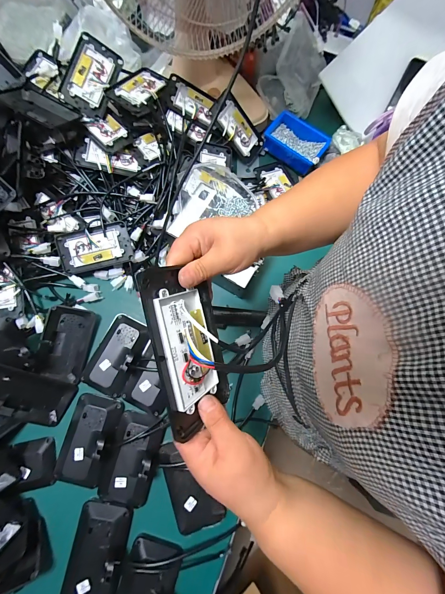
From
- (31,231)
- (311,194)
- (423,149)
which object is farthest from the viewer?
(31,231)

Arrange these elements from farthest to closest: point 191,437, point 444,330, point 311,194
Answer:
1. point 311,194
2. point 191,437
3. point 444,330

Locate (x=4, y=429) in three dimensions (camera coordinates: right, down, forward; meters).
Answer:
(-0.416, 0.253, 0.484)

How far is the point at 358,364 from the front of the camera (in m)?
0.21

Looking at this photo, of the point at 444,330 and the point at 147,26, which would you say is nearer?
the point at 444,330

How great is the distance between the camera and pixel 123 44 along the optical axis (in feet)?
1.96

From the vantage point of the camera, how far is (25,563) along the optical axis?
44.4 cm

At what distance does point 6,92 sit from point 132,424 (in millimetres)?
746

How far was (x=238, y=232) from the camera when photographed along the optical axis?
0.872 ft

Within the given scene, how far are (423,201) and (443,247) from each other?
37 mm

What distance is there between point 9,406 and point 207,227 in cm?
53.2

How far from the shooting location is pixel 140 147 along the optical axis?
1.955ft

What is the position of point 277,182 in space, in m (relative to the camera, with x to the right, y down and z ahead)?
(0.145, -0.299, 0.663)

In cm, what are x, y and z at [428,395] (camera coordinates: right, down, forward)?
(13.4, 6.5, 16.6)

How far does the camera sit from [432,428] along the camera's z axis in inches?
6.36

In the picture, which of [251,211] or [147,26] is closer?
[251,211]

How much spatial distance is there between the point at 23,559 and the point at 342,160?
820 mm

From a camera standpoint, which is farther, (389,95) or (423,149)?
(389,95)

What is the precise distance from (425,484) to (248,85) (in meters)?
0.86

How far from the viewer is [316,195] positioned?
29.7 cm

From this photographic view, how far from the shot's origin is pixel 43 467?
0.49 m

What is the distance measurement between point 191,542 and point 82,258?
0.61m

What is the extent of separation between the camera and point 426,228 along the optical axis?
180 millimetres
